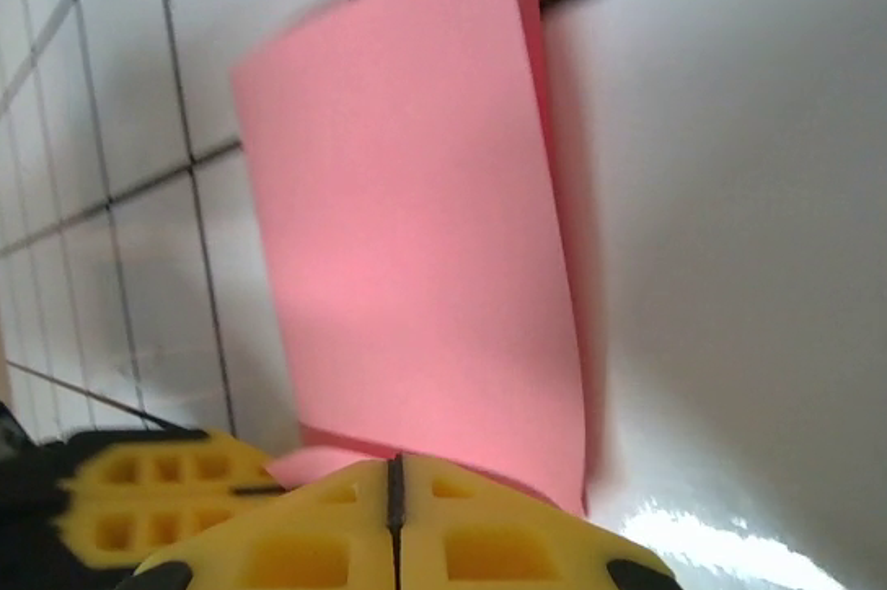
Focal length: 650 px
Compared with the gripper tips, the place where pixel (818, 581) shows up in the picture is lower.
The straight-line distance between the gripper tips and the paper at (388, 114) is 3 inches.
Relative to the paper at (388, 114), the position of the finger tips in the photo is lower.
